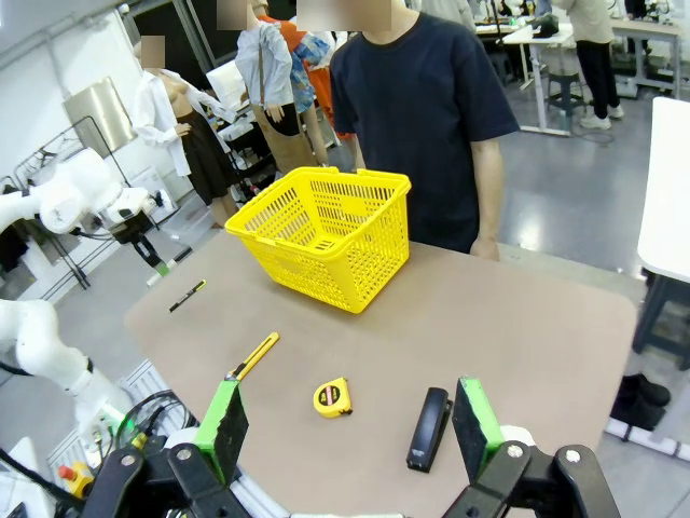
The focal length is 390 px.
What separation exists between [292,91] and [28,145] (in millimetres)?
2937

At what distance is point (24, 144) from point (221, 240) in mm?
3401

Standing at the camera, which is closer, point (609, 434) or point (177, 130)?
point (609, 434)

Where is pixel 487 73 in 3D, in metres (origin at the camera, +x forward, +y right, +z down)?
(0.702, 0.293, -0.400)

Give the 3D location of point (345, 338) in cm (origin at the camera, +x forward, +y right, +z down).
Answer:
(73.0, 0.0, 13.2)

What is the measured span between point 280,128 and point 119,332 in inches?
75.15

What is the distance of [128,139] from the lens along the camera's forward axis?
3620 mm

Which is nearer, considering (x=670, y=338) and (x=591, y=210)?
(x=670, y=338)

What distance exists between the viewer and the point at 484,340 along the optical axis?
0.624 meters

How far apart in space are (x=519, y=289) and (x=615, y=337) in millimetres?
205

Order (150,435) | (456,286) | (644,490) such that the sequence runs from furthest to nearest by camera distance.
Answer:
(644,490) > (150,435) > (456,286)

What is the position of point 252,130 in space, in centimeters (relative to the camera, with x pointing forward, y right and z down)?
(315.0, -79.4, -118.4)

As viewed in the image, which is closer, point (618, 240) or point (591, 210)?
point (618, 240)

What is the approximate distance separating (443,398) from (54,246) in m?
4.131

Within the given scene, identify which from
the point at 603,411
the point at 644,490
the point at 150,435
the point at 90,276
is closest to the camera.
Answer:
the point at 603,411

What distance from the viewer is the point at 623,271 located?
173.0 centimetres

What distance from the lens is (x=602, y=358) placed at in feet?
1.684

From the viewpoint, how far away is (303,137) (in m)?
2.297

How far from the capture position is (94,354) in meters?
2.488

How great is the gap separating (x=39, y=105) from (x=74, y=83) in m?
0.445

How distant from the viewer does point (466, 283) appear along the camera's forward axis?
73.6 centimetres

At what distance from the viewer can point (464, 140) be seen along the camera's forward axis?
0.830 meters

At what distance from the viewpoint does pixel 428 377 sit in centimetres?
60.9
